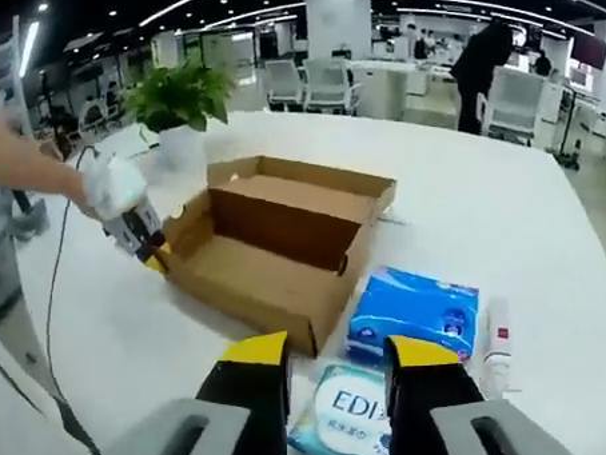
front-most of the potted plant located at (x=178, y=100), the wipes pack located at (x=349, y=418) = wipes pack
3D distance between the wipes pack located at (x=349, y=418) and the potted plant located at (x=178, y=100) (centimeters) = 81
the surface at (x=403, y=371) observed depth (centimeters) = 8
